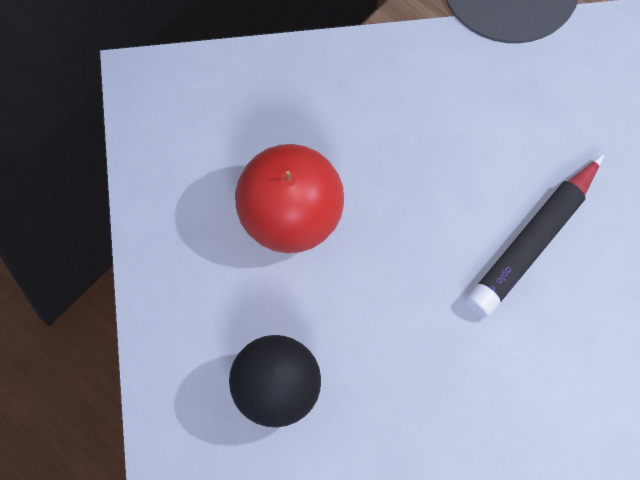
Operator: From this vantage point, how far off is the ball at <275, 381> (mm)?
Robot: 831
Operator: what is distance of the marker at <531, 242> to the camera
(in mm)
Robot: 901
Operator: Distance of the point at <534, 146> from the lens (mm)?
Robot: 946
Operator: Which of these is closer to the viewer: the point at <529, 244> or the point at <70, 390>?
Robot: point at <529, 244>
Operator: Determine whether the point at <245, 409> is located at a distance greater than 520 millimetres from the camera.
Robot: Yes
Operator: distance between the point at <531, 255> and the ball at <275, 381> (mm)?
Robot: 192
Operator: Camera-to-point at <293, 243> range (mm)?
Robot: 878
